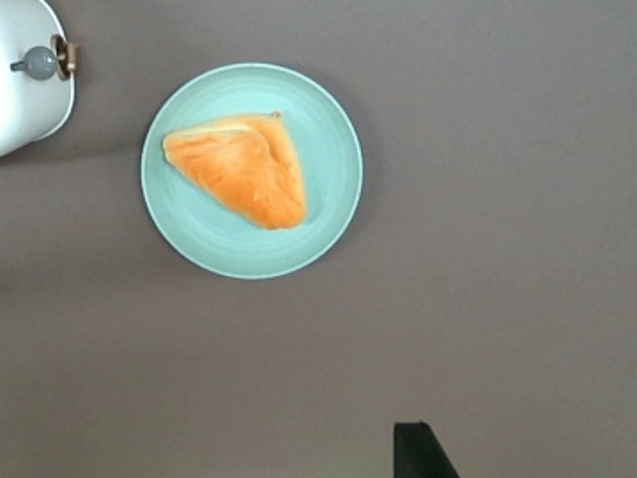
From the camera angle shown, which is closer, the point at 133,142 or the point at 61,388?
the point at 133,142

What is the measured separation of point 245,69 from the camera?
0.591 meters

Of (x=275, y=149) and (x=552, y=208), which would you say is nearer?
(x=275, y=149)

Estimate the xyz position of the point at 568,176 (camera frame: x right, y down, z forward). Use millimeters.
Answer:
(229, -59, 655)

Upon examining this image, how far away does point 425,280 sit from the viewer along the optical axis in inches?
26.65

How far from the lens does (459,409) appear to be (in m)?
0.723

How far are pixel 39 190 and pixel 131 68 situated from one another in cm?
14.8

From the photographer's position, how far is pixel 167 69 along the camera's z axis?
0.596 meters

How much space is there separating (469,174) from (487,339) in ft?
0.552

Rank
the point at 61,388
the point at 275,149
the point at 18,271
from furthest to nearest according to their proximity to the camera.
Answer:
the point at 61,388 → the point at 18,271 → the point at 275,149

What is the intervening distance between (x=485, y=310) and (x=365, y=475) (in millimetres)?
216

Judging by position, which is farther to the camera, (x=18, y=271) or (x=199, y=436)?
(x=199, y=436)

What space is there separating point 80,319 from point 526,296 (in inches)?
17.18

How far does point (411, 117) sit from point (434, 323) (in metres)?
0.204

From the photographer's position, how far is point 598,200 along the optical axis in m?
0.664

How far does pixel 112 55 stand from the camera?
1.930 feet

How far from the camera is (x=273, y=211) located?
607 mm

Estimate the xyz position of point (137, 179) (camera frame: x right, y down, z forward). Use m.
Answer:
(-0.171, -0.056, 0.625)

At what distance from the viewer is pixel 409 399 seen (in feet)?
2.348

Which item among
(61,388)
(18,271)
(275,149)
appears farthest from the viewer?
(61,388)

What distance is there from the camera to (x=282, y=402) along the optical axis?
70.8 cm

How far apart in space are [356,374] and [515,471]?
20.2 centimetres

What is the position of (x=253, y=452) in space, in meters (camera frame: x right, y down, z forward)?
(-0.069, 0.221, 0.723)
